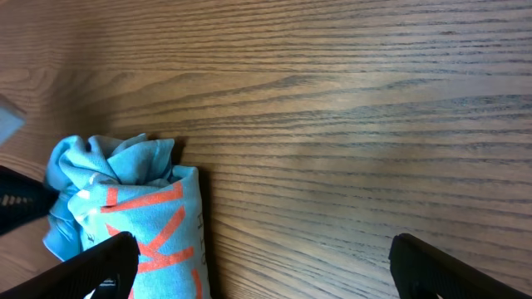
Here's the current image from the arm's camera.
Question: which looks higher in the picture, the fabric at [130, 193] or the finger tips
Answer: the fabric at [130, 193]

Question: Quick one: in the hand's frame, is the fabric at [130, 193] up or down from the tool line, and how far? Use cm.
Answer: 4 centimeters down

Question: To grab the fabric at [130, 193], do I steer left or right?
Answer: left

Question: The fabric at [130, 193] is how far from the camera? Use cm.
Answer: about 19 centimeters

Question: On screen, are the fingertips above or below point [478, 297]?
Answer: above

